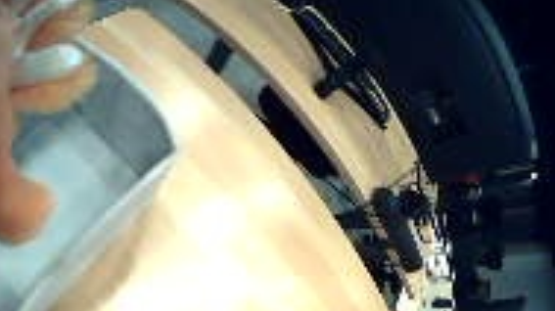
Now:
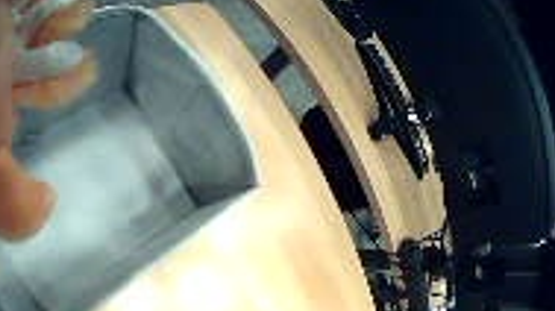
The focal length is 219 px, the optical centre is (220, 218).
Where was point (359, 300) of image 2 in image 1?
[348, 264]
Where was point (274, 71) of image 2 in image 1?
[220, 64]
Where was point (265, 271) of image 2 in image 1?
[237, 245]
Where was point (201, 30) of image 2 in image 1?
[136, 39]
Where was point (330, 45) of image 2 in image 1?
[264, 20]
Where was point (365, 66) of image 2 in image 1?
[304, 32]
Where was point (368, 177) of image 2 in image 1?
[326, 138]
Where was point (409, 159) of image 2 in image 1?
[367, 111]
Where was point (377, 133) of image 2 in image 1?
[325, 92]
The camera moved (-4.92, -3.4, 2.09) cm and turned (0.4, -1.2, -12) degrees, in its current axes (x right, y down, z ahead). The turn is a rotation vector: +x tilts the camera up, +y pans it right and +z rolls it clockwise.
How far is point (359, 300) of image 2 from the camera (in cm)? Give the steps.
Same point in image 1: (348, 264)
Lens distortion: too large to triangulate
Depth by eye: about 47.1 cm
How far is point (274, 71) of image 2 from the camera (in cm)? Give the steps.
Same point in image 1: (220, 64)
Lens distortion: too large to triangulate
Depth by eye: about 79.3 cm
